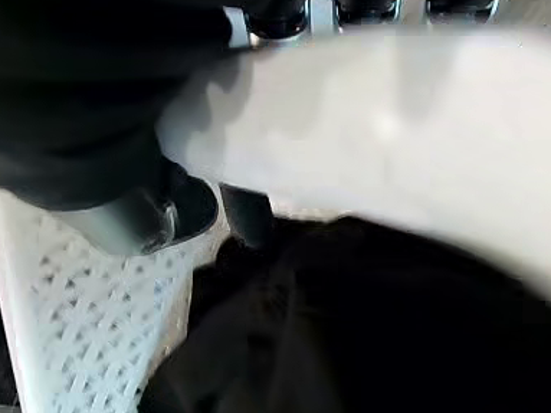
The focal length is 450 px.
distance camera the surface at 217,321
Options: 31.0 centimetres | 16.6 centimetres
16.6 centimetres
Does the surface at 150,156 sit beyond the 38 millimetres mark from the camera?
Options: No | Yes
Yes
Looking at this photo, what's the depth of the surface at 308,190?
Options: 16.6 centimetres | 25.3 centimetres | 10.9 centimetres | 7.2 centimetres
7.2 centimetres
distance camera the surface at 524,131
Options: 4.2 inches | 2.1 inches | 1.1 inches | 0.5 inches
2.1 inches
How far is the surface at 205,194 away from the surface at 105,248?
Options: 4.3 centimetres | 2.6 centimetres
2.6 centimetres
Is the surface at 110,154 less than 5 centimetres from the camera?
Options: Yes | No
No
